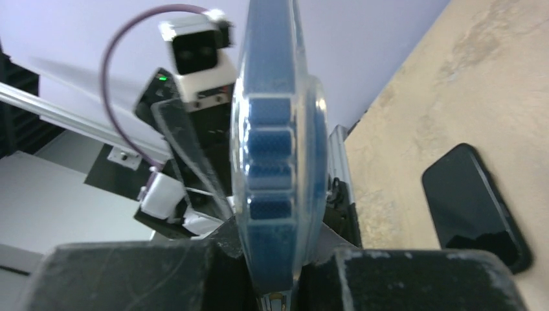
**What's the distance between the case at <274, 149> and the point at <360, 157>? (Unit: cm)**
53.9

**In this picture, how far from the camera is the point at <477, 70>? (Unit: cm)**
36.1

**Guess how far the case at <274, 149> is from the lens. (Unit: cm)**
5.4

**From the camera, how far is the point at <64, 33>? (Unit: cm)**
71.5

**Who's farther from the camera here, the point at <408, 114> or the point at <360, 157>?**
point at <360, 157>

